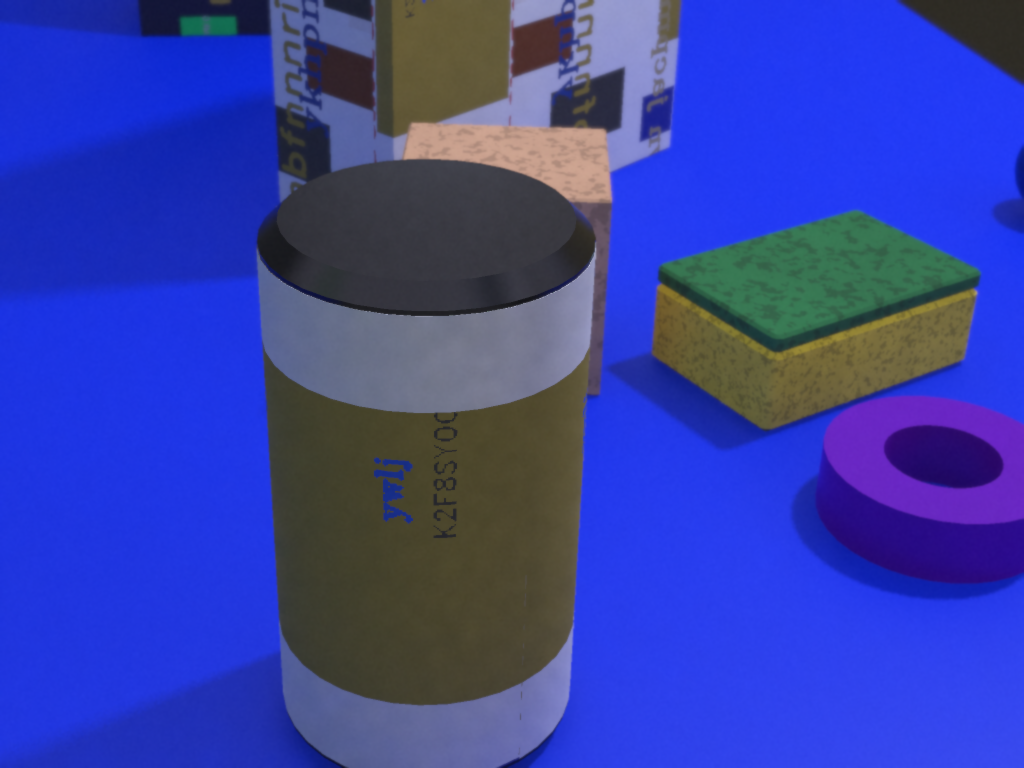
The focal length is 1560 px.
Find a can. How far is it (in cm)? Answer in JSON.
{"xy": [426, 457], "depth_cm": 29.1}
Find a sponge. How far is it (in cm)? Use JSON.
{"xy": [812, 316], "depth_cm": 46.2}
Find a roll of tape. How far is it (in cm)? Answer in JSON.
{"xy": [919, 512], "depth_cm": 40.1}
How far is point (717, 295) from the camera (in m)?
0.473
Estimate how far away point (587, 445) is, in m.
0.460
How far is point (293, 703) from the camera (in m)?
0.343
